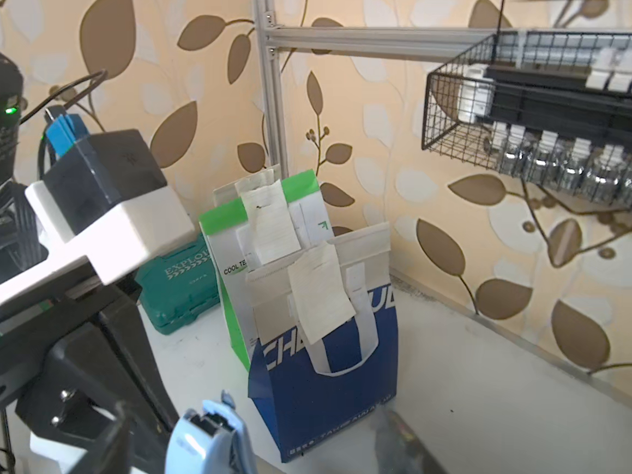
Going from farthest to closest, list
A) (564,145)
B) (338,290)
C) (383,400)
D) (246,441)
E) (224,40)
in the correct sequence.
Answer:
1. (224,40)
2. (383,400)
3. (338,290)
4. (564,145)
5. (246,441)

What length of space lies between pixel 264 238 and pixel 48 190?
43.1 cm

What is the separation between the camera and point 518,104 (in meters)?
0.386

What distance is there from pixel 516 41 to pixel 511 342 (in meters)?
0.418

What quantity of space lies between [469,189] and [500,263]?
122 mm

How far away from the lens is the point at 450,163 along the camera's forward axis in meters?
0.632

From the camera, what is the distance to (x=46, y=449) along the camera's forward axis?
0.187 m

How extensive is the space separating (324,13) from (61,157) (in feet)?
2.064

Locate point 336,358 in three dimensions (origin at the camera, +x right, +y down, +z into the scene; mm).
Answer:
(22, 144, 482)

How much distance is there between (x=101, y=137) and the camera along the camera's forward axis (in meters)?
0.128

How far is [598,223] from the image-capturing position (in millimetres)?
545

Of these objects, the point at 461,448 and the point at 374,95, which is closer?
the point at 461,448

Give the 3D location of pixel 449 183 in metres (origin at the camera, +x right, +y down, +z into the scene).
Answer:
(0.209, -0.082, 0.647)

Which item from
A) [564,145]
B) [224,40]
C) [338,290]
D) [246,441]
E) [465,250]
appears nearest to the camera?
[246,441]

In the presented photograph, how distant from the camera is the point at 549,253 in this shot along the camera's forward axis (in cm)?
59.7

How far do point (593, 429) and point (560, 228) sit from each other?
0.242 metres

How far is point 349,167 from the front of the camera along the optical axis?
0.760 meters

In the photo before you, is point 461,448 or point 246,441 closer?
point 246,441

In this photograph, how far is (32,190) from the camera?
127 millimetres

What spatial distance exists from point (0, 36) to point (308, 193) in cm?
51.9

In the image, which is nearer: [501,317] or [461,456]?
[461,456]

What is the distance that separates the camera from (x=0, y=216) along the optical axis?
0.607 ft

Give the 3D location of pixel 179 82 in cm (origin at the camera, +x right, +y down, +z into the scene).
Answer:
(-27.6, -29.1, 69.5)
